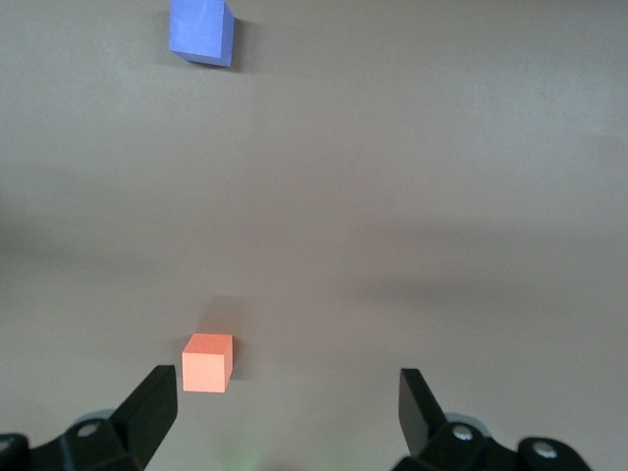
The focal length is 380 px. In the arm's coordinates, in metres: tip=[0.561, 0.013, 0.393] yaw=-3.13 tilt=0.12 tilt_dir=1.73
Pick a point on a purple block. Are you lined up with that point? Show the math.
Purple block: at (201, 29)
Going straight down, the gripper lands at: (301, 214)
Error right in the image ≈ -0.108 m
Error up in the image ≈ 0.227 m
Image right, in the arm's axes = (cos(yaw), sin(yaw)) = (cos(-3.13), sin(-3.13)) = (-1.000, -0.012)
Image up, in the arm's axes = (-sin(yaw), cos(yaw)) = (0.012, -1.000)
Move = error right * image right + error up * image up = -0.108 * (-1.000, -0.012) + 0.227 * (0.012, -1.000) = (0.111, -0.226) m
Goal = tip + move = (0.561, 0.013) + (0.111, -0.226) = (0.672, -0.213) m
Distance to move = sqrt(0.111^2 + (-0.226)^2) = 0.252 m
Lined up (within 0.02 m)? 0.252 >= 0.02, so no
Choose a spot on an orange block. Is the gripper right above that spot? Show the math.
Orange block: at (208, 363)
Going straight down, the gripper lands at: (301, 214)
Error right in the image ≈ -0.136 m
Error up in the image ≈ -0.204 m
Image right, in the arm's axes = (cos(yaw), sin(yaw)) = (cos(-3.13), sin(-3.13)) = (-1.000, -0.012)
Image up, in the arm's axes = (-sin(yaw), cos(yaw)) = (0.012, -1.000)
Move = error right * image right + error up * image up = -0.136 * (-1.000, -0.012) + (-0.204) * (0.012, -1.000) = (0.134, 0.206) m
Goal = tip + move = (0.561, 0.013) + (0.134, 0.206) = (0.695, 0.219) m
Distance to move = sqrt(0.134^2 + 0.206^2) = 0.246 m
Lined up (within 0.02 m)? 0.246 >= 0.02, so no
